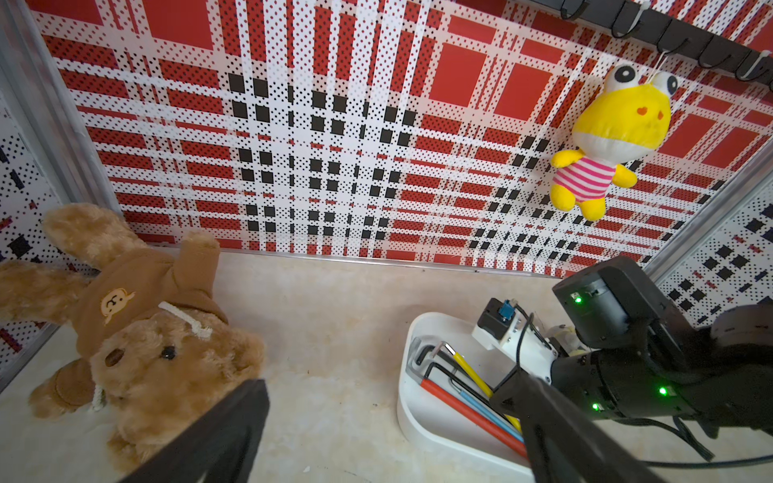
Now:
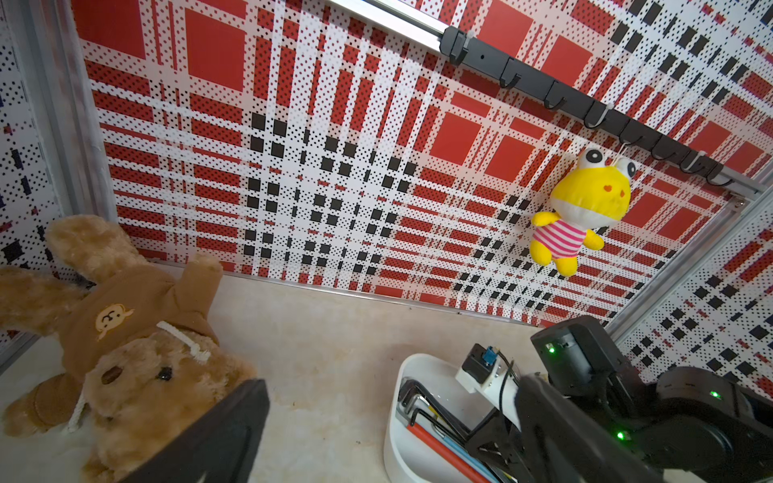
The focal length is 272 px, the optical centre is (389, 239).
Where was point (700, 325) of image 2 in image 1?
[752, 262]
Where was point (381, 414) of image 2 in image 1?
[395, 376]
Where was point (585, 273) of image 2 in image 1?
[615, 216]
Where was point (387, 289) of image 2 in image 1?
[399, 253]
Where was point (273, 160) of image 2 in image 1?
[260, 126]
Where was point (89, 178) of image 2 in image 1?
[79, 166]
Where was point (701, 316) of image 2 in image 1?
[754, 251]
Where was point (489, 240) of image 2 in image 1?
[505, 191]
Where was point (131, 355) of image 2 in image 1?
[130, 337]
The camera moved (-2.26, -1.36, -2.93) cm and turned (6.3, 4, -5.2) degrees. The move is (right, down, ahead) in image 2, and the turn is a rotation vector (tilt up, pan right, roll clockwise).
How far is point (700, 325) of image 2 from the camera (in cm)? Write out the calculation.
In image 1: (752, 262)
Lens distortion: small
Without the rotation = (752, 262) rotated by (-6.3, -4, 5.2) degrees = (706, 319)
Shift in x = 706 - 700 = 6 px, too small to triangulate
Depth ≈ 62.4 cm
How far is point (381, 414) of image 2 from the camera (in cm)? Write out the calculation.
In image 1: (395, 376)
Lens distortion: small, but non-square pixels can throw off triangulation
Depth ≈ 40.0 cm
